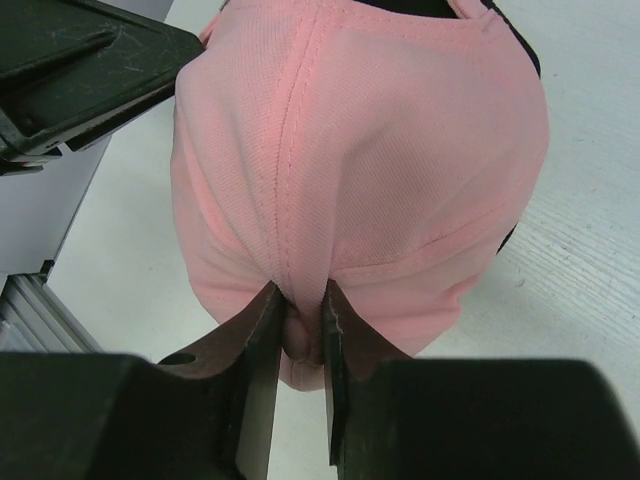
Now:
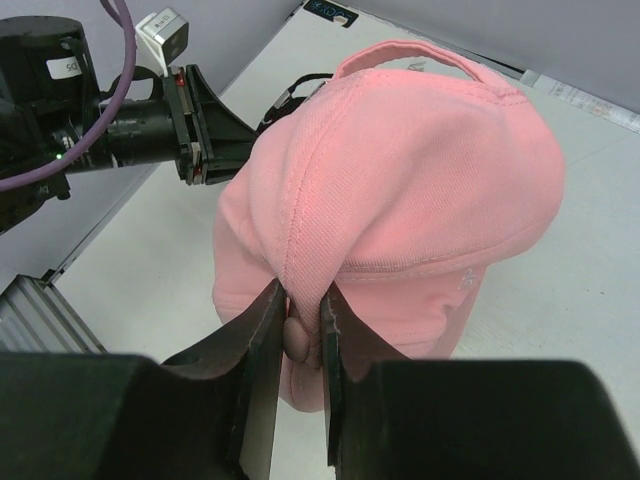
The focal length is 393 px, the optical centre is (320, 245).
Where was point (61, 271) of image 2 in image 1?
[53, 263]
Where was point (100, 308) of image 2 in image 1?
[97, 309]
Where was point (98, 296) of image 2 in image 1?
[92, 295]
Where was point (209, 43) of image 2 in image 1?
out of view
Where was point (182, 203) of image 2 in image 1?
[161, 163]
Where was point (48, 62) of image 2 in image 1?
out of view
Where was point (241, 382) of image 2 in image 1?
on the gripper
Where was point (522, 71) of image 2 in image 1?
out of view
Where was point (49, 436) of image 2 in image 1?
on the gripper
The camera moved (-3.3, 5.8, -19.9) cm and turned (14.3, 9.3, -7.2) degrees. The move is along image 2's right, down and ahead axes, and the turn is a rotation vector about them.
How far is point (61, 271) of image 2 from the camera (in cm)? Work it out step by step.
Same point in image 1: (53, 263)
Lens distortion: small
Without the rotation = (53, 263) rotated by (-14.3, -9.3, 7.2) degrees = (-72, 329)
Shift in x = -72 - 61 = -133 px
Pixels from centre = -72 - 320 = -392 px
Depth = (focal length * move right - pixels from centre * move ahead) / shift = (393 * (-3.3) - (-392) * (-19.9)) / (-133) = (-1296.9 - 7800.8) / (-133) = -9097.7 / (-133) = 68.4 cm
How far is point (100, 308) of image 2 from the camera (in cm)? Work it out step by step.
Same point in image 1: (97, 309)
Lens distortion: small
Without the rotation = (97, 309) rotated by (-14.3, -9.3, 7.2) degrees = (-33, 391)
Shift in x = -33 - 100 = -133 px
Pixels from centre = -33 - 320 = -353 px
Depth = (focal length * move right - pixels from centre * move ahead) / shift = (393 * (-3.3) - (-353) * (-19.9)) / (-133) = (-1296.9 - 7024.7) / (-133) = -8321.6 / (-133) = 62.6 cm
